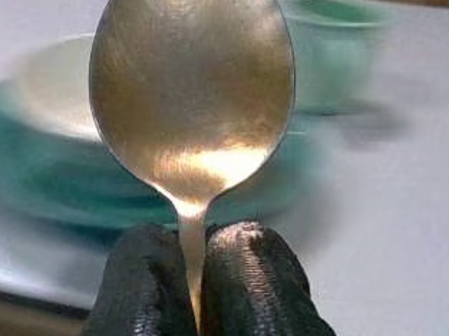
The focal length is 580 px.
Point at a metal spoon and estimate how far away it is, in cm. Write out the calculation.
Pixel: (191, 63)
Edges: (89, 64), (272, 153)
Span in pixels = sqrt((272 - 89)**2 + (153 - 64)**2) = 203 px
Physical span ~ 4.4 cm
Distance from the camera = focal length * physical span / span in pixels = 580 * 4.4 / 203 = 12.6 cm
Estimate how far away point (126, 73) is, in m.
0.12
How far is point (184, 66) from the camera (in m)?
0.12
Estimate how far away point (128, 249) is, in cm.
7.9
